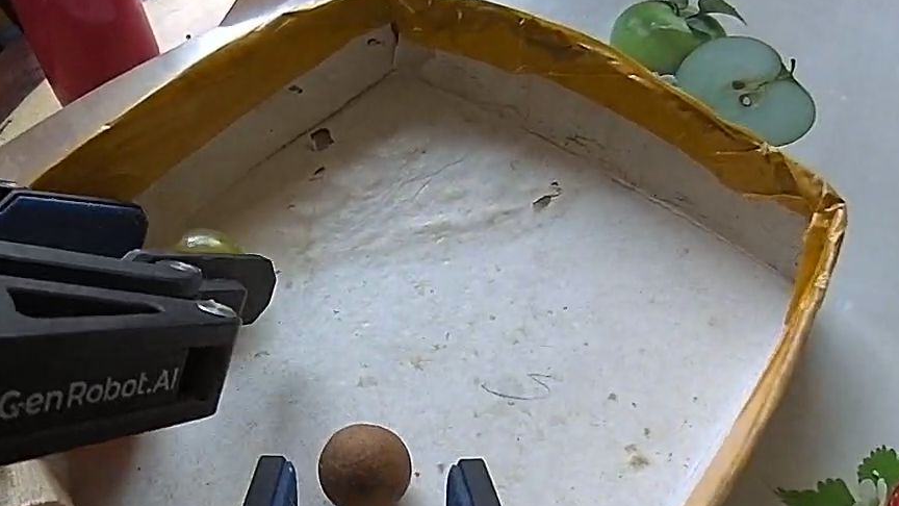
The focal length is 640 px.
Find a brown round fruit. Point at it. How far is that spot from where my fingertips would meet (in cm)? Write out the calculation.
Where the fingertips would meet: at (371, 489), depth: about 12.9 cm
Brown round fruit: at (362, 461), depth: about 13.9 cm
Ahead = object depth - fingertip depth = 13.9 - 12.9 = 1.0 cm
Right of the fingertips: about -0.2 cm
Down from the fingertips: about -0.4 cm
Distance = sqrt(ahead^2 + right^2 + down^2) = sqrt(1.0^2 + (-0.2)^2 + (-0.4)^2) = 1.1 cm
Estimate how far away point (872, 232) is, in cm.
16.7
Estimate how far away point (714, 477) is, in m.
0.109
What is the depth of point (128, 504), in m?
0.160
